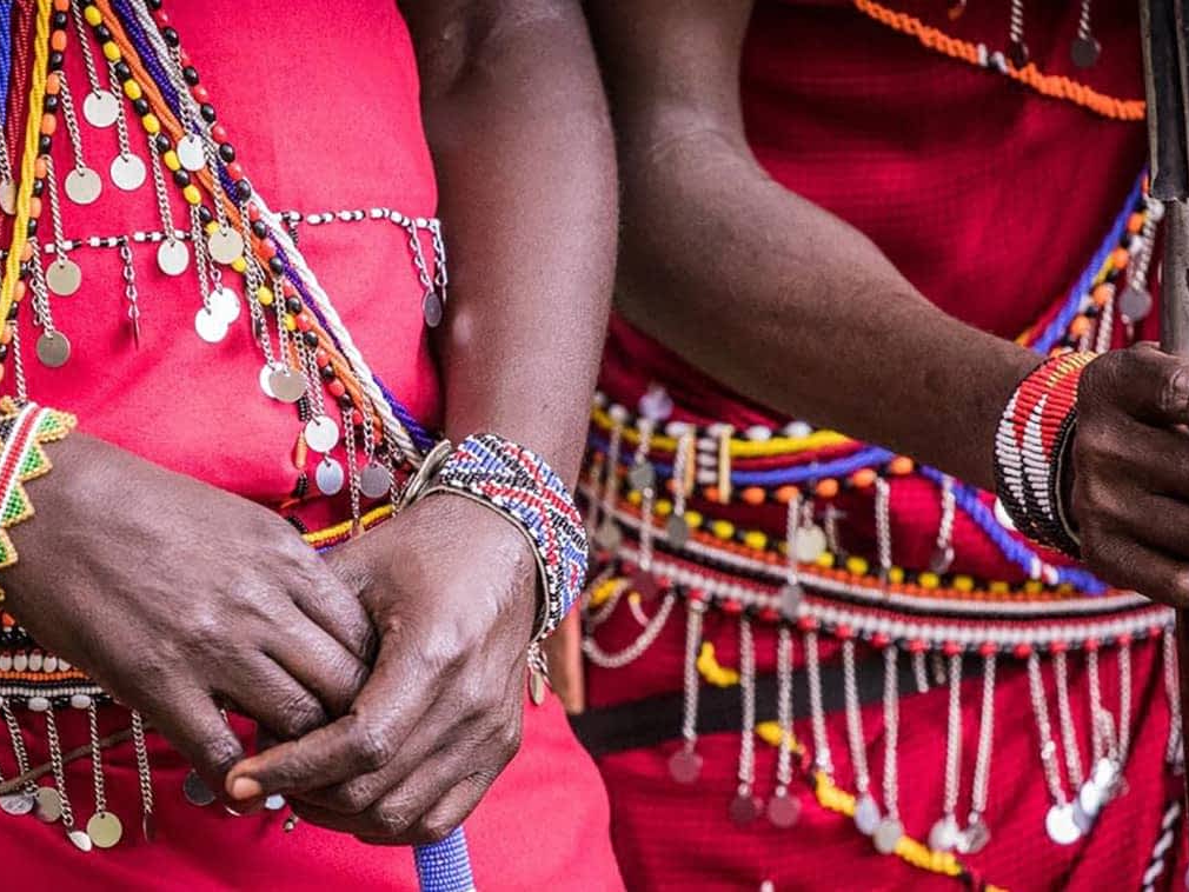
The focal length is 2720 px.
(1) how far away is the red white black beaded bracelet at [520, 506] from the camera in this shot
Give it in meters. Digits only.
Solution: 0.878
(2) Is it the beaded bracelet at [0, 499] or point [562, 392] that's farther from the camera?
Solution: point [562, 392]
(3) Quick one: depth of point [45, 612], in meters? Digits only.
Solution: 0.807
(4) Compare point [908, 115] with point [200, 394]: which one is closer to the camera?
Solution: point [200, 394]
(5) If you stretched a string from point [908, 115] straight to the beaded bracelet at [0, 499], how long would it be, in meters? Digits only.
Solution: 0.461
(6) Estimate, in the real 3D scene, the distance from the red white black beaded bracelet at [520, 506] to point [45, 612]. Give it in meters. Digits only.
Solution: 0.161
